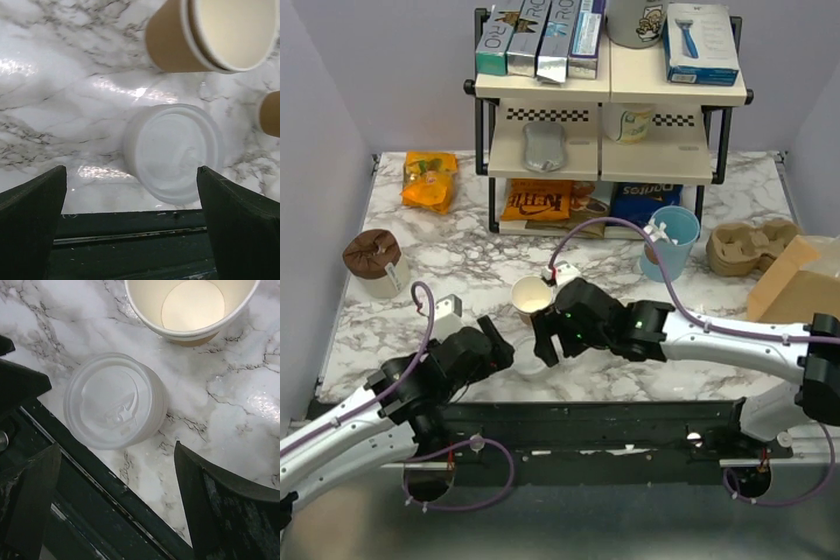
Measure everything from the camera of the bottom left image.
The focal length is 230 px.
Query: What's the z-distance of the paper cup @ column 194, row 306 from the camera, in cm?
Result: 24.3 cm
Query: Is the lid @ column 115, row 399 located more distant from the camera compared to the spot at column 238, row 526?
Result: yes
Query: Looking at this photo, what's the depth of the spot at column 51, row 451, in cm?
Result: 13.1 cm
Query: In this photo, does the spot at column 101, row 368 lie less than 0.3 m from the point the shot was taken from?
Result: yes
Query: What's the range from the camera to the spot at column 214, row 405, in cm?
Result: 25.2 cm
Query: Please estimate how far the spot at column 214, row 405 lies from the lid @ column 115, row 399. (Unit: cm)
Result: 10.7 cm
